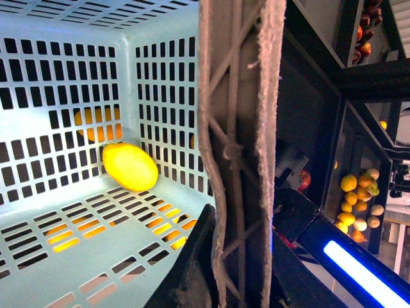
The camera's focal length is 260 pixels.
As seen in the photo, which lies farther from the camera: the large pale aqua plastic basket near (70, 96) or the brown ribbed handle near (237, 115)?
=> The large pale aqua plastic basket.
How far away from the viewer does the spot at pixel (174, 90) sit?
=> About 29 cm.
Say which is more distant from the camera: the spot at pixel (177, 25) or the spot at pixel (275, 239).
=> The spot at pixel (177, 25).
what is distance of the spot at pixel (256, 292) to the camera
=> About 7 cm.
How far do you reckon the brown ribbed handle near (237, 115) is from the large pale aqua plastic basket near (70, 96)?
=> About 28 cm.
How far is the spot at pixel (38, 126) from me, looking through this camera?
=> About 27 cm.
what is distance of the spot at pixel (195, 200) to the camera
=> About 31 cm.
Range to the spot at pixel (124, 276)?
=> About 22 cm.
